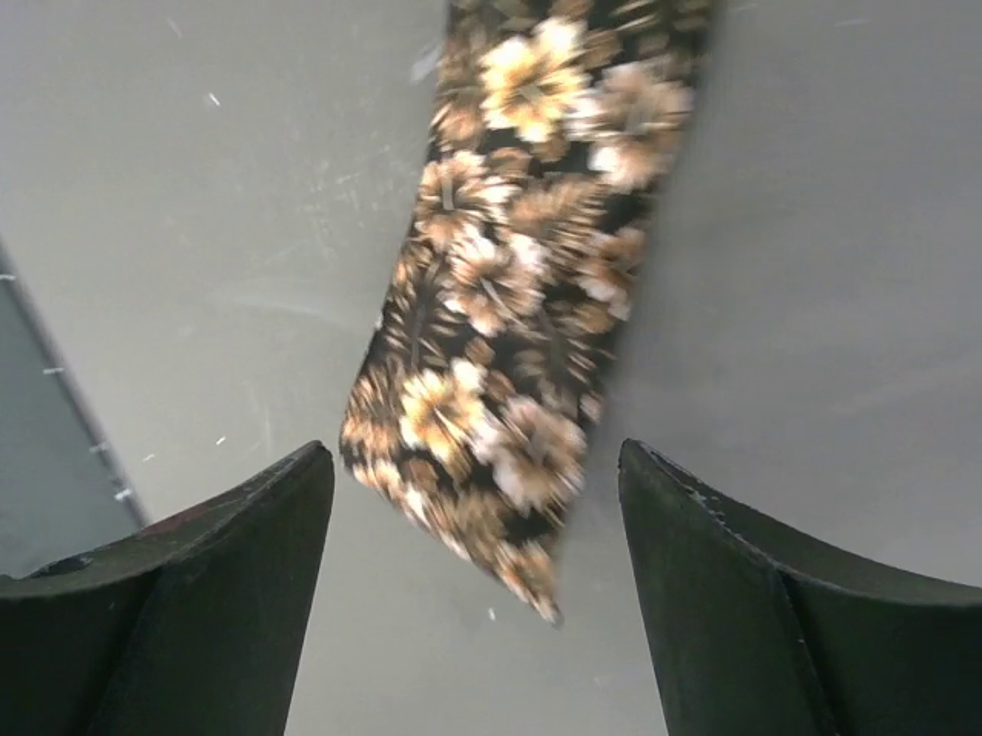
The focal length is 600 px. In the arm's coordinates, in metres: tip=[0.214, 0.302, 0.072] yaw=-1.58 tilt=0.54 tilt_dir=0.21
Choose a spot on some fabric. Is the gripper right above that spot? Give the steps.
Fabric: pixel (563, 95)
Going straight down, the gripper lands at: (487, 418)
Error right in the picture: about 0.017 m
Error up in the picture: about 0.085 m
Picture right, in the arm's axes = (cos(yaw), sin(yaw)) = (cos(-1.58), sin(-1.58)) = (-0.009, -1.000)
Picture up, in the arm's axes = (-sin(yaw), cos(yaw)) = (1.000, -0.009)
Move = error right * picture right + error up * picture up = 0.017 * (-0.009, -1.000) + 0.085 * (1.000, -0.009) = (0.085, -0.018) m
Target = tip + move = (0.214, 0.302) + (0.085, -0.018) = (0.299, 0.284) m
Distance to move = sqrt(0.085^2 + (-0.018)^2) = 0.087 m
Lined up (within 0.02 m)? 0.087 >= 0.02, so no
